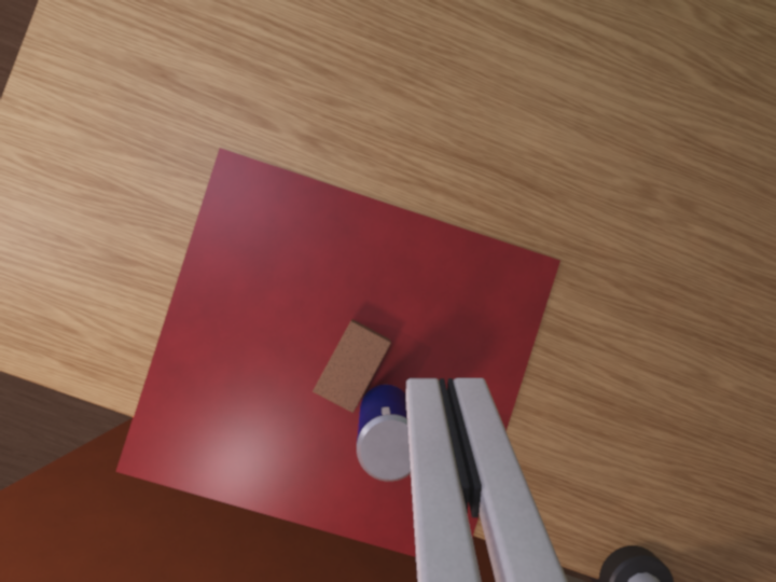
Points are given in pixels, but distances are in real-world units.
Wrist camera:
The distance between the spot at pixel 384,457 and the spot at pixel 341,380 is 0.12 m.
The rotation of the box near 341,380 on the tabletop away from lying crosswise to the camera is 61°.
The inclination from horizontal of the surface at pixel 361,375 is 0°.
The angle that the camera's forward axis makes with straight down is 3°.
